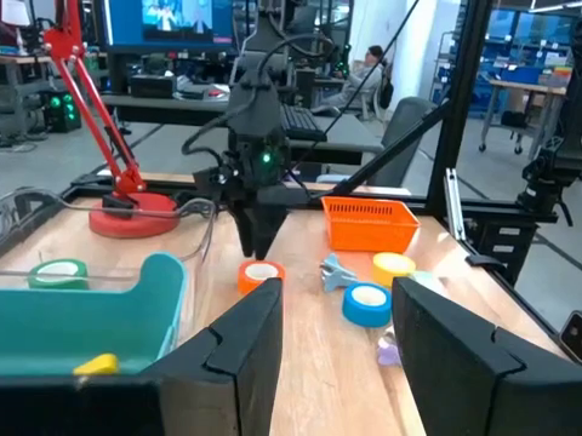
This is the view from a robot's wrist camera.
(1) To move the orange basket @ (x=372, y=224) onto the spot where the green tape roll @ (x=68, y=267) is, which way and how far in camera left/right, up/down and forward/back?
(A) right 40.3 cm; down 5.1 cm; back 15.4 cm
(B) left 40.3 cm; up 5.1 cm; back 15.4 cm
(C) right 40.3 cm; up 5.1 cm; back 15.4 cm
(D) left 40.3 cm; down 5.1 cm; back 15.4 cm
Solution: (D) left 40.3 cm; down 5.1 cm; back 15.4 cm
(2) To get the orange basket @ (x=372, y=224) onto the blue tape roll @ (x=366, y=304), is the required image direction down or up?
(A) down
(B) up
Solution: (A) down
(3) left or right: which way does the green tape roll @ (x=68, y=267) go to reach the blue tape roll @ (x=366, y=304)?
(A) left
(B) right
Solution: (B) right
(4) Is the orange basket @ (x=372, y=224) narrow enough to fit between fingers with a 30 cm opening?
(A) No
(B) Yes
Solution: (B) Yes
